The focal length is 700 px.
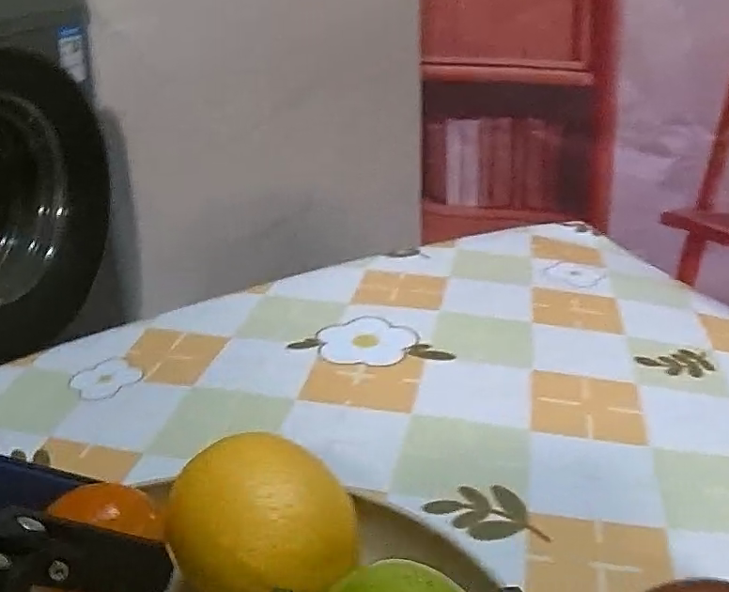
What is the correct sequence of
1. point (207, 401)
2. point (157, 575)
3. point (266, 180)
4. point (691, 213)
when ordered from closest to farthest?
point (157, 575) < point (207, 401) < point (691, 213) < point (266, 180)

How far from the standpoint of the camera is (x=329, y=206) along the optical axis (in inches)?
48.51

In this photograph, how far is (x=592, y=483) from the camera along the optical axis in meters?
0.284

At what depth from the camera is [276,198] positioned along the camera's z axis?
1255 millimetres

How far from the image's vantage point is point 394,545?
22.4 cm

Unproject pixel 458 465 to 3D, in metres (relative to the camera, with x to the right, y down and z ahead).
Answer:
(0.041, 0.073, 0.297)

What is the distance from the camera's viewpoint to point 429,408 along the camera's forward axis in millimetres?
338

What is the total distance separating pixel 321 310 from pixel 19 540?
30.3cm

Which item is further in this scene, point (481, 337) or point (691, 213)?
point (691, 213)

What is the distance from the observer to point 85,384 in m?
0.370

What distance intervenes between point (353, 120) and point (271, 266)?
32.2 cm

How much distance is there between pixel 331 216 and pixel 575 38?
1.998 ft

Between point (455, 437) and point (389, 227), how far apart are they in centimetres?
90.9

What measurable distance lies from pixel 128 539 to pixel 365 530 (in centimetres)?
8.3

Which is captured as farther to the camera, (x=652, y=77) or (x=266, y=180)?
(x=266, y=180)

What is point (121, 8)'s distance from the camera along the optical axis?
117.4 cm

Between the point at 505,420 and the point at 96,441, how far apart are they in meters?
0.199

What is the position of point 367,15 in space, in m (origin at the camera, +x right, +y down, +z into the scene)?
(0.001, -0.462, 1.086)

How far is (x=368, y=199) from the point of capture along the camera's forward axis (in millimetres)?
1204

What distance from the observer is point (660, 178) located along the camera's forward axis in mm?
760

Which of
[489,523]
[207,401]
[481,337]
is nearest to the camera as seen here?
[489,523]

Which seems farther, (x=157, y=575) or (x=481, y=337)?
(x=481, y=337)

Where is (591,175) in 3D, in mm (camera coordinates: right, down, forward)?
(257, -147, 776)
